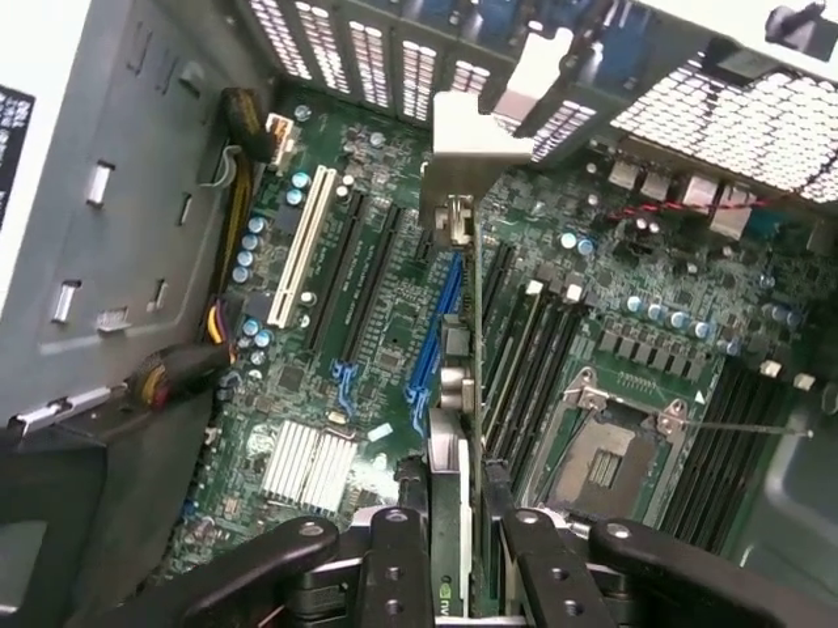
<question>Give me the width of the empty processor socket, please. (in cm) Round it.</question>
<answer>5</answer>
